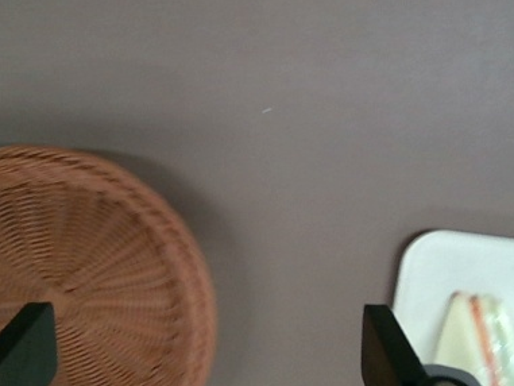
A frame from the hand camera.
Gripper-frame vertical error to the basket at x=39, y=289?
13.1 centimetres down
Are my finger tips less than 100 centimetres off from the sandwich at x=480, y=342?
Yes
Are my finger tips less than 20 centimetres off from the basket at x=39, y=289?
No
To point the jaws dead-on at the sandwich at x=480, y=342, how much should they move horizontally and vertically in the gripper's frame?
22.6 centimetres right, then 18.3 centimetres down
